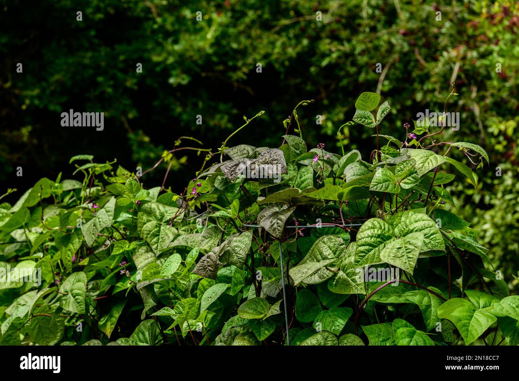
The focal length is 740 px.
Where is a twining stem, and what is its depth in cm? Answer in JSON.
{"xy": [235, 132], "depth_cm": 182.6}
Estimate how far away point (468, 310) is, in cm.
153.2
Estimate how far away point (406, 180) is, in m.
1.571
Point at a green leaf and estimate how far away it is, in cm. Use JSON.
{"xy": [466, 318], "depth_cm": 151.2}
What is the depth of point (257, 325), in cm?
163.5
